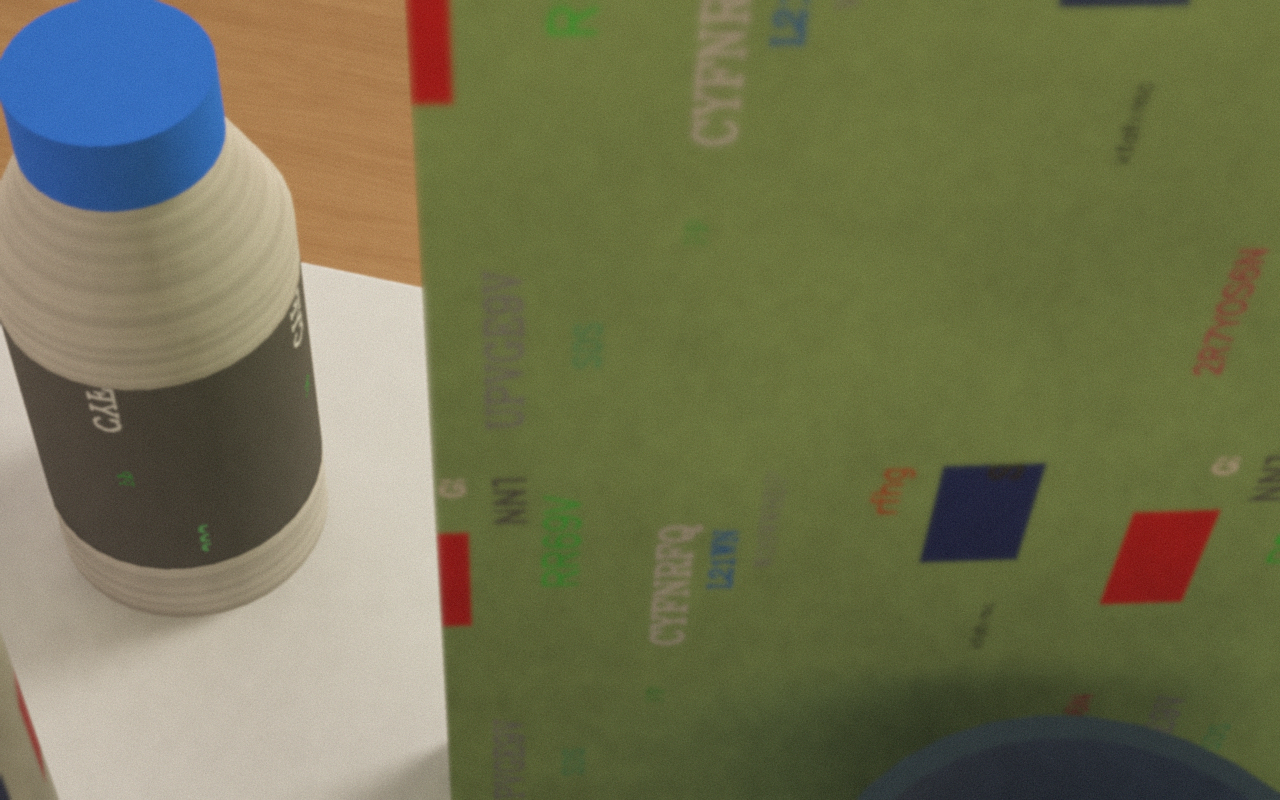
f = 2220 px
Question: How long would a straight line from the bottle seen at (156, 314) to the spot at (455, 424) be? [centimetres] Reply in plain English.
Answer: That's roughly 11 cm.

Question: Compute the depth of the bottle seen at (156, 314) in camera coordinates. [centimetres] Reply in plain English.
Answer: Roughly 32 cm.

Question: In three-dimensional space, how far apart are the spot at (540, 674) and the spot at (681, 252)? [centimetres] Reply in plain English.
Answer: 7 cm or so.

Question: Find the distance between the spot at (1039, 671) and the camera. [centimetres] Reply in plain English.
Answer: Somewhere near 26 cm.

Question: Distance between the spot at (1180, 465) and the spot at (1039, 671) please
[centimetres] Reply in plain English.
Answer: Somewhere around 4 cm.

